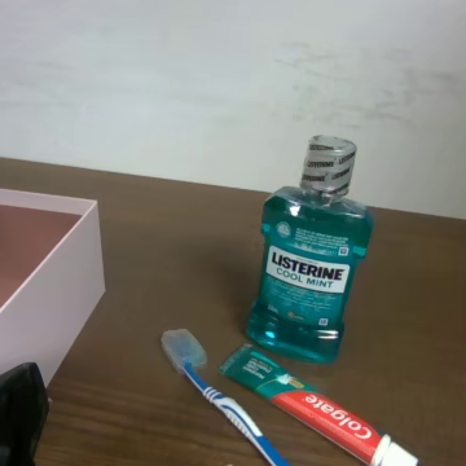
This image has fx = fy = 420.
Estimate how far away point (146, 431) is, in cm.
27.1
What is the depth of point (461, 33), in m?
0.510
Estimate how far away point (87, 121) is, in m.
0.611
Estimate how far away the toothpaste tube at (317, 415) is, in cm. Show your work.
Actual size ~ 2.1 cm
Edge pixels: (311, 426), (328, 399)
Size in pixels = sqrt((328 - 311)**2 + (426 - 399)**2) = 32 px
Distance = focal length * actual size / size in pixels = 420 * 2.1 / 32 = 27.6 cm
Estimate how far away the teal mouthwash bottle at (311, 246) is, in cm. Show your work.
Actual size ~ 7.0 cm
Edge pixels: (263, 234), (361, 259)
Size in pixels = sqrt((361 - 263)**2 + (259 - 234)**2) = 101 px
Distance = focal length * actual size / size in pixels = 420 * 7.0 / 101 = 29.1 cm
